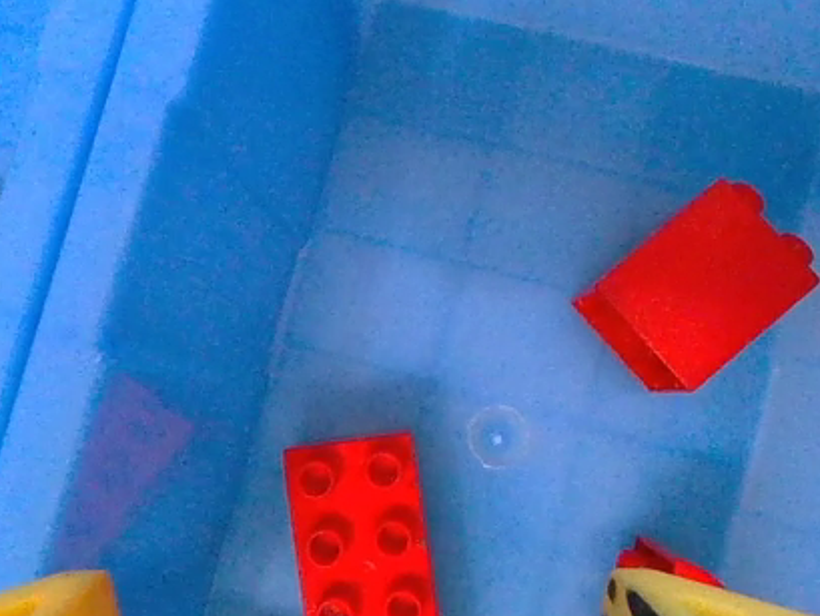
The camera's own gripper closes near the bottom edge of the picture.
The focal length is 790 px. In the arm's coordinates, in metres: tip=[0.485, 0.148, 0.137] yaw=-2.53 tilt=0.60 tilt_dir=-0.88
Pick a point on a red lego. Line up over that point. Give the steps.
Red lego: at (365, 574)
Going straight down, the gripper lands at: (379, 519)
Gap right in the image ≈ -0.003 m
Gap up in the image ≈ -0.013 m
Image right, in the arm's axes = (cos(yaw), sin(yaw)) = (cos(-2.53), sin(-2.53)) = (-0.819, -0.574)
Image up, in the arm's axes = (-sin(yaw), cos(yaw)) = (0.574, -0.819)
Move = gap right · image right + gap up · image up = -0.003 · (-0.819, -0.574) + (-0.013) · (0.574, -0.819) = (-0.005, 0.012) m
Target = tip + move = (0.485, 0.148) + (-0.005, 0.012) = (0.480, 0.160) m
Length of the move = √((-0.005)² + 0.012²) = 0.013 m
Lined up to begin with (within 0.02 m)? 0.013 < 0.02, so yes
